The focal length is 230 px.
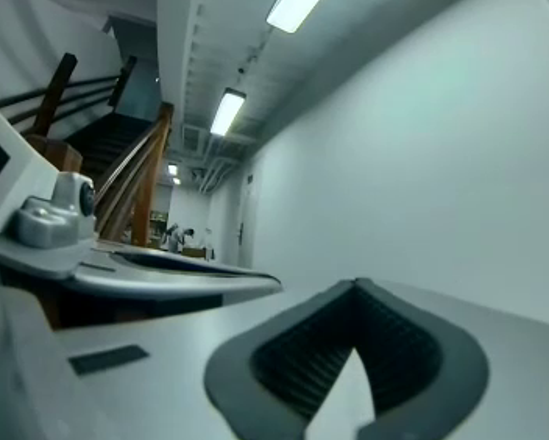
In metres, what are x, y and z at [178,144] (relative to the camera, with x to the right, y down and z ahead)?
(-1.728, -1.237, 4.131)

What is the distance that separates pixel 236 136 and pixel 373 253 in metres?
2.784

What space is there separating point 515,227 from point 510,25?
741 millimetres

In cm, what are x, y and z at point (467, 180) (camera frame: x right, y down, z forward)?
(64.8, -10.9, 62.3)

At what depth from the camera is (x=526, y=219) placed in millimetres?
437

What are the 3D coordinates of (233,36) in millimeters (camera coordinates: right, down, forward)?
(-451, -1477, 1678)

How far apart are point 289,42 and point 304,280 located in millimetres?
1881

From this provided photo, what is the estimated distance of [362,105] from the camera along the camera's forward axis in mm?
1202

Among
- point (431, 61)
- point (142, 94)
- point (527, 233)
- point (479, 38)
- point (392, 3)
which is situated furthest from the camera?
point (142, 94)

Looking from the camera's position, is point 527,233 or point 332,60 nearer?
point 527,233

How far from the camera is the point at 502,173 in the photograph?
497mm

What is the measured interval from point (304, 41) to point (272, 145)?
4.337 feet

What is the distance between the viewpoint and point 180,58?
1.780 m

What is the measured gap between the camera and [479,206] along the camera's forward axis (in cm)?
58.4

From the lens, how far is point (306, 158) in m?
1.847

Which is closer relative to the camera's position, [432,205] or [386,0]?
[432,205]

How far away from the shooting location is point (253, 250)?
10.003 feet

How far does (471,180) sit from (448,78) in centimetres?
45.2

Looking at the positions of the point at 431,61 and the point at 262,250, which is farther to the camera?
the point at 262,250

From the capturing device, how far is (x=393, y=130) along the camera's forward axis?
0.962 m

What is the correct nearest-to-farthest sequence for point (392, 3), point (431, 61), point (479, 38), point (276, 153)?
point (479, 38) < point (431, 61) < point (392, 3) < point (276, 153)

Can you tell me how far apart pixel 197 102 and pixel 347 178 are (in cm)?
251.1

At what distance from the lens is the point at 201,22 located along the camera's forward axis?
61.28 inches
